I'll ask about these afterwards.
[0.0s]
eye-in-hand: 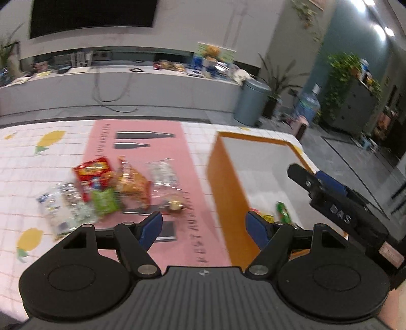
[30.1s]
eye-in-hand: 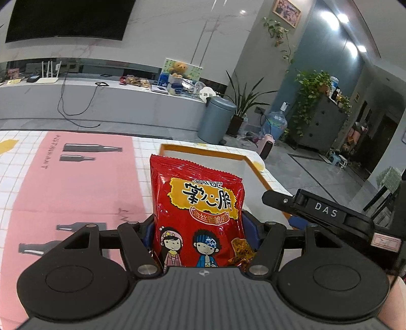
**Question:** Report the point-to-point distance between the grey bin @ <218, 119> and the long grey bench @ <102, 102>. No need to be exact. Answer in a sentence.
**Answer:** Going straight from the grey bin @ <218, 119> to the long grey bench @ <102, 102> covers 99 centimetres.

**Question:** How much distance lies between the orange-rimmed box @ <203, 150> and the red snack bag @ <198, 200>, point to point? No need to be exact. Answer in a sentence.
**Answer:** As the crow flies, the orange-rimmed box @ <203, 150> to the red snack bag @ <198, 200> is 28 centimetres.

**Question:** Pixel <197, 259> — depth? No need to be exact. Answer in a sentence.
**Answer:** In this image, the depth of pixel <197, 259> is roughly 11 centimetres.

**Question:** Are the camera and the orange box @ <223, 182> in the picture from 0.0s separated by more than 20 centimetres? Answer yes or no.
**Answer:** Yes

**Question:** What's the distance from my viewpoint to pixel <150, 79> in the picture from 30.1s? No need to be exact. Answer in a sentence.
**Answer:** In camera coordinates, pixel <150, 79> in the picture from 30.1s has a depth of 162 centimetres.

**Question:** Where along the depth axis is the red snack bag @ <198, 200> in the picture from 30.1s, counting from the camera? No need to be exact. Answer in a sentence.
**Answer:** The camera sees the red snack bag @ <198, 200> in the picture from 30.1s at a depth of 13 centimetres.

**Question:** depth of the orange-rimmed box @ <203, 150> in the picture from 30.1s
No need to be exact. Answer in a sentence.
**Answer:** The photo places the orange-rimmed box @ <203, 150> in the picture from 30.1s at a depth of 41 centimetres.

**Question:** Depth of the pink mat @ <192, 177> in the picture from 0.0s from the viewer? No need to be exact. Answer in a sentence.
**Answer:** The photo places the pink mat @ <192, 177> in the picture from 0.0s at a depth of 45 centimetres.

